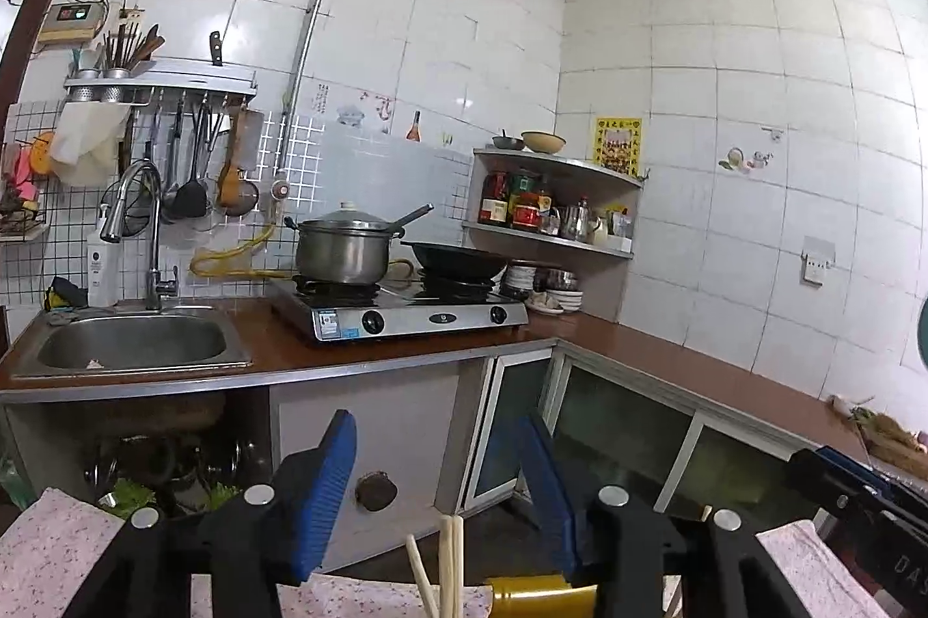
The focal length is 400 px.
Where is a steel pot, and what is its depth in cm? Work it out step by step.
Position in the image: (344, 247)
Edges: (357, 283), (358, 211)
Size in pixels = sqrt((358 - 357)^2 + (283 - 211)^2) = 72 px
Physical size: about 18.1 cm
Distance from the camera = focal length * physical size / size in pixels = 400 * 18.1 / 72 = 100.6 cm
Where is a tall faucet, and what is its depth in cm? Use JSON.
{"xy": [160, 289], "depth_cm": 88.2}
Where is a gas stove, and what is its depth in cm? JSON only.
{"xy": [391, 309], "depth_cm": 94.3}
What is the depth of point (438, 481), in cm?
125.1
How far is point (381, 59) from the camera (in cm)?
122.3
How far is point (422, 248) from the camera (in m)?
1.233
